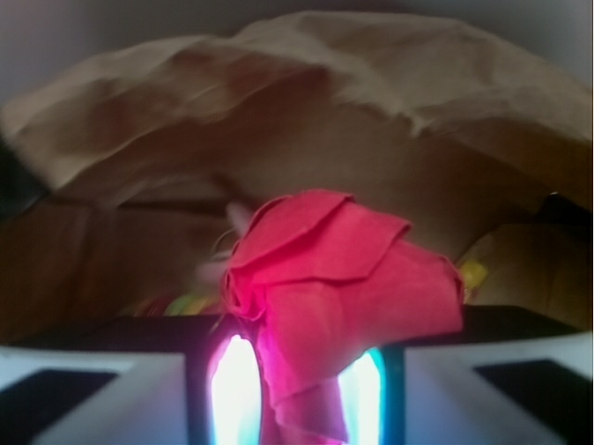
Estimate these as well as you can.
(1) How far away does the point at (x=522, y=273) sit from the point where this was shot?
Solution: 16.1cm.
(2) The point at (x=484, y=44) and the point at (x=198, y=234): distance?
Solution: 14.6cm.
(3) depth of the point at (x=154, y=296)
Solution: 16.4cm.
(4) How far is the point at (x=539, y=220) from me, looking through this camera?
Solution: 16.2cm.
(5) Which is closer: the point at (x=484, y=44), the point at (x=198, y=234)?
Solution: The point at (x=484, y=44).
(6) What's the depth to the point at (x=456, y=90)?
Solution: 7.2cm.
